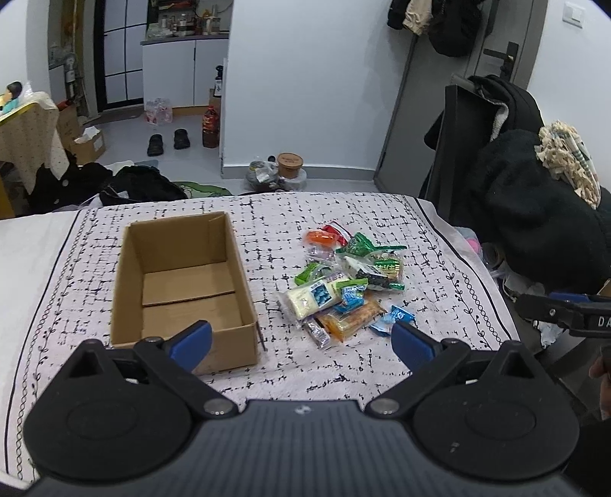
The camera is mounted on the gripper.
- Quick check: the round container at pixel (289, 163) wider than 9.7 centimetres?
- yes
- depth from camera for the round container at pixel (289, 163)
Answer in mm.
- The camera is 1394 millimetres from the round container at pixel (289, 163).
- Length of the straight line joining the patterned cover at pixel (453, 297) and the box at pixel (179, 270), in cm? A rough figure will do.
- 46 centimetres
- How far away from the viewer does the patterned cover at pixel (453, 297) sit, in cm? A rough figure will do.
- Somewhere near 44 centimetres.
